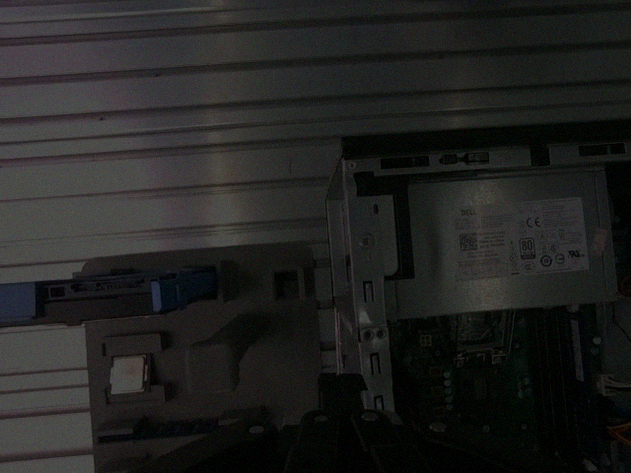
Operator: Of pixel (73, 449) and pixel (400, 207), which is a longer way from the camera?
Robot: pixel (73, 449)
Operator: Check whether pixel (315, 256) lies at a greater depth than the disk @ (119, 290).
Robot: yep
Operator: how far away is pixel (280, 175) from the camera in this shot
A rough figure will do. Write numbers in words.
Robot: thirty-eight centimetres
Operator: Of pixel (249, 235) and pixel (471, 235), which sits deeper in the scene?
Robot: pixel (249, 235)
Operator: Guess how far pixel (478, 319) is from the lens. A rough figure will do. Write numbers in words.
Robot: thirty-six centimetres
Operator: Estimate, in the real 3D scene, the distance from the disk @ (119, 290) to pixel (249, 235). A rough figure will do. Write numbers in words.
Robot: seventeen centimetres
